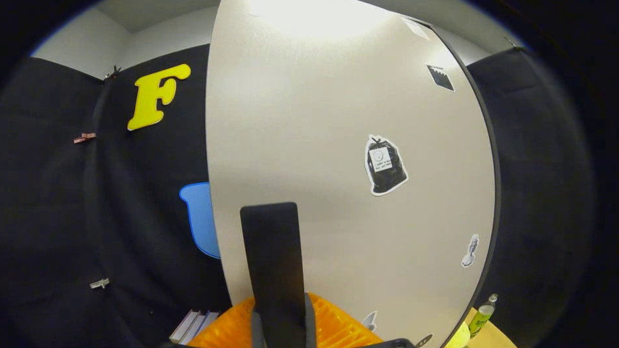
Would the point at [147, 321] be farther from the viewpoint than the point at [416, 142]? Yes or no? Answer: Yes.
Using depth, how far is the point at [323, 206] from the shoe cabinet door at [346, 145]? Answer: 5.4 cm.
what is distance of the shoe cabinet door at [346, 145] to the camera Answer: 15.6 cm.
